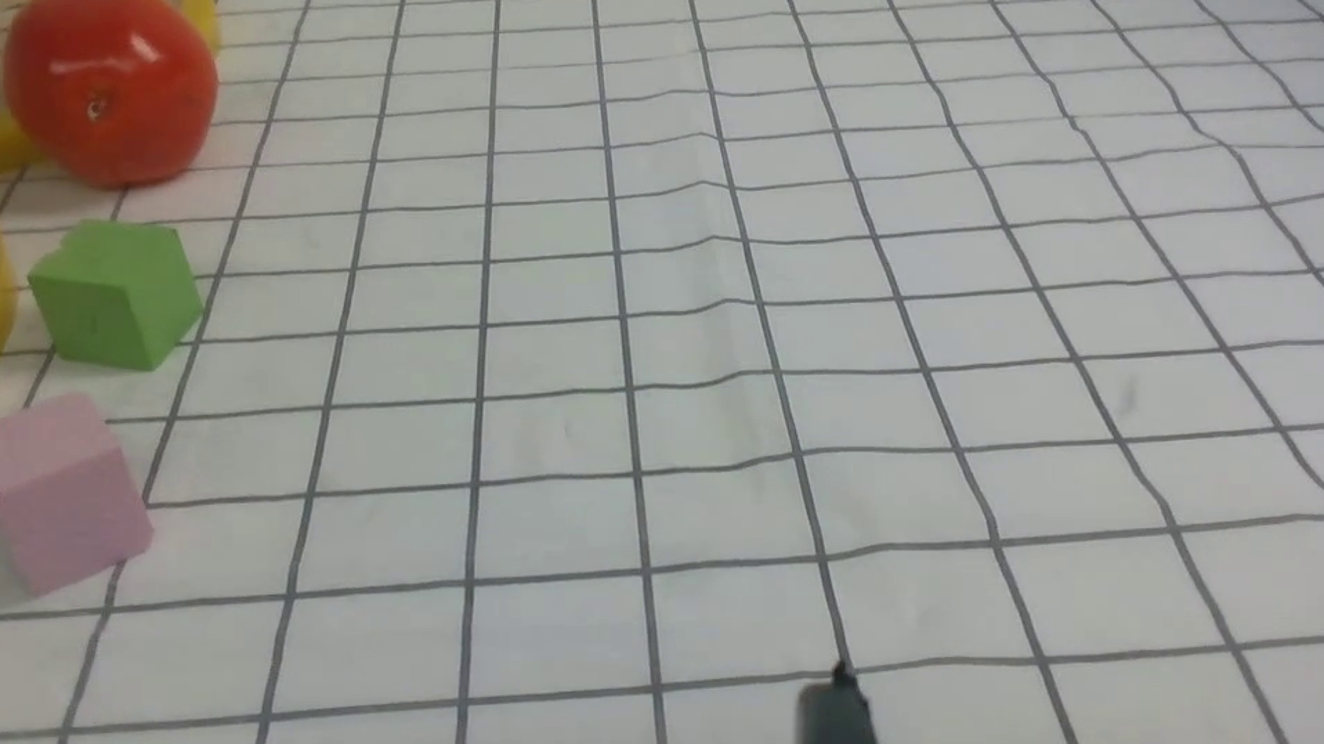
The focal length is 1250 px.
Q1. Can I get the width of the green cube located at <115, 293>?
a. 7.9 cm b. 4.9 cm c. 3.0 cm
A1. b. 4.9 cm

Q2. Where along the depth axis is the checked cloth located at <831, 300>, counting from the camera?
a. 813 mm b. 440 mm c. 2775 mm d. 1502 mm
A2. b. 440 mm

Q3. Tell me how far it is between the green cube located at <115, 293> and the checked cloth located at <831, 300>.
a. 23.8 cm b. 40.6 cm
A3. a. 23.8 cm

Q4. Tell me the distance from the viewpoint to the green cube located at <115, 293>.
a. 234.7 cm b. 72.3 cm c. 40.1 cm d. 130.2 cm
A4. c. 40.1 cm

